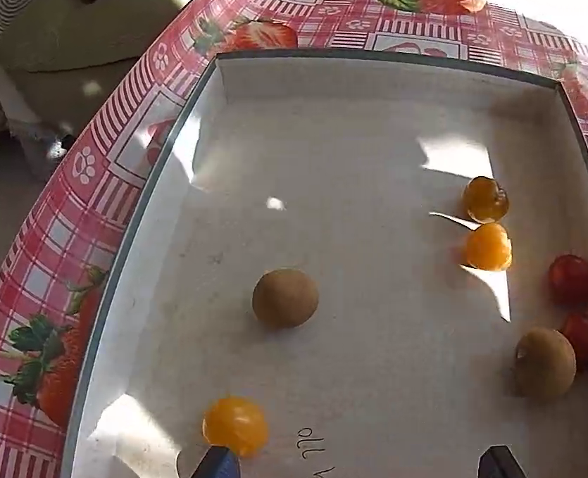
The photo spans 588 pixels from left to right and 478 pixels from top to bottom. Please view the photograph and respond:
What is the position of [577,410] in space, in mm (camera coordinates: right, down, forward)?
(116, 66, 140)

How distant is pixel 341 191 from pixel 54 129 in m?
1.10

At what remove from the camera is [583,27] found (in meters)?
0.33

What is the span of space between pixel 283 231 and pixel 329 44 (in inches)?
7.37

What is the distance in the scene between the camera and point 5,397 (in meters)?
0.15

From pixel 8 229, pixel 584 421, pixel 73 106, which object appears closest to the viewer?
pixel 584 421

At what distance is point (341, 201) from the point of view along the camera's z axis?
21.5 centimetres

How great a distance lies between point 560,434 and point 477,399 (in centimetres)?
4.0

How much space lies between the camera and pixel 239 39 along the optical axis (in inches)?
12.61

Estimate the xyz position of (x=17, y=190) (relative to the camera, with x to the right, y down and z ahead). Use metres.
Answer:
(-0.891, -0.207, 1.199)

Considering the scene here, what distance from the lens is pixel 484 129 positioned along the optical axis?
0.781 ft

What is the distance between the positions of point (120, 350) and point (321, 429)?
92 mm

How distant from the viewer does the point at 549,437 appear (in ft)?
0.45

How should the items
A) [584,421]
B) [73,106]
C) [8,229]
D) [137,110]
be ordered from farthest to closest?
[8,229] > [73,106] > [137,110] > [584,421]

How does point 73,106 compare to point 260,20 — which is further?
point 73,106

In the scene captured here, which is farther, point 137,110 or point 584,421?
point 137,110

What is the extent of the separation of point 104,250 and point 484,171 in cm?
20.3

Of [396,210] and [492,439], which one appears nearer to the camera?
[492,439]

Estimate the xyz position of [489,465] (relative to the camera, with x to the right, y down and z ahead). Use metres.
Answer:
(0.047, 0.054, 0.087)

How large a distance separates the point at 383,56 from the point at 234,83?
9.2 cm

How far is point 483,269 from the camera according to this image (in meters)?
0.18

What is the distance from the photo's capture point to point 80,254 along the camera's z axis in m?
0.20

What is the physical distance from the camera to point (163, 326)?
19.0cm
